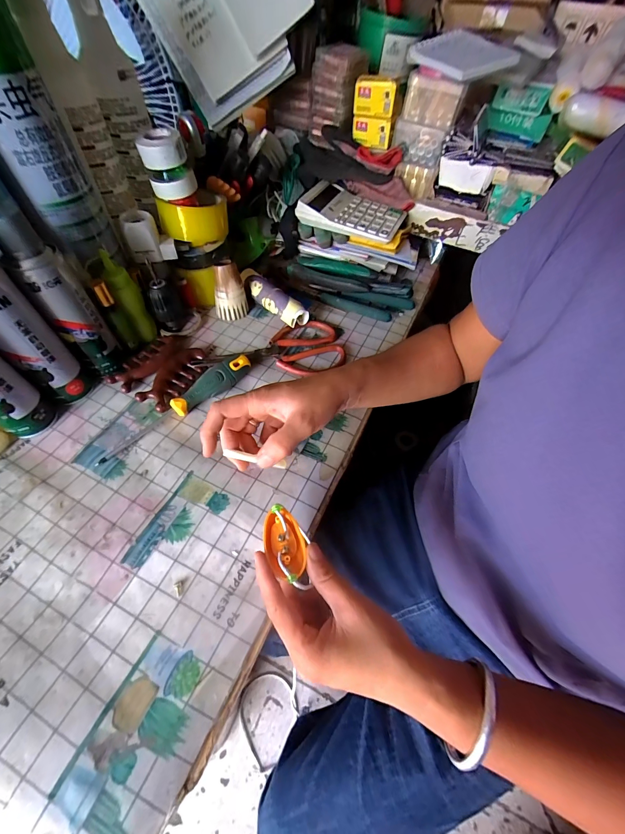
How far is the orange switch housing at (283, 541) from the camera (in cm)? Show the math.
Edge pixels: (282, 505), (281, 580)
True size across the line of sight ≈ 6.2 cm
Apparent size = sqrt((282 - 281)^2 + (580 - 505)^2) = 75 px
Focal length ≈ 310 px
Distance = focal length * true size / apparent size = 310 * 6.2 / 75 = 25.6 cm
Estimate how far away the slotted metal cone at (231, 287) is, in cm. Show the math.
Edge pixels: (222, 261), (234, 321)
True size across the line of sight ≈ 9.1 cm
Apparent size = sqrt((234 - 222)^2 + (321 - 261)^2) = 61 px
Distance = focal length * true size / apparent size = 310 * 9.1 / 61 = 46.2 cm
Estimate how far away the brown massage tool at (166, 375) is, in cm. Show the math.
Edge pixels: (109, 380), (211, 347)
True size across the line of sight ≈ 14.2 cm
Apparent size = sqrt((211 - 109)^2 + (380 - 347)^2) = 107 px
Distance = focal length * true size / apparent size = 310 * 14.2 / 107 = 41.1 cm
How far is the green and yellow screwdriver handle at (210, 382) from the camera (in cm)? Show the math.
Edge pixels: (171, 409), (250, 359)
True size across the line of sight ≈ 11.5 cm
Apparent size = sqrt((250 - 171)^2 + (409 - 359)^2) = 93 px
Distance = focal length * true size / apparent size = 310 * 11.5 / 93 = 38.3 cm
